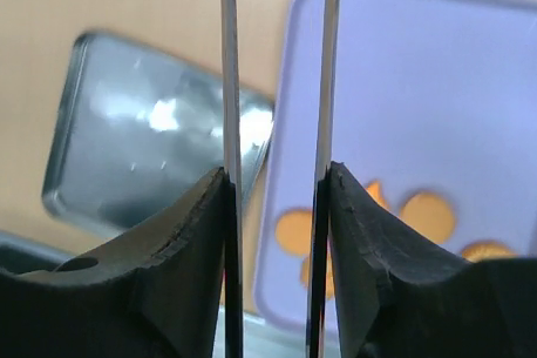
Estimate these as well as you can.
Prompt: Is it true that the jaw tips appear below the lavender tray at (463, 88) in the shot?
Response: Yes.

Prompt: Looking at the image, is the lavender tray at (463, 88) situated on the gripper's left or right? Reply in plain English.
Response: Right, I think.

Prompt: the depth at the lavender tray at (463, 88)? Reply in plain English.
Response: I'd say 344 millimeters.

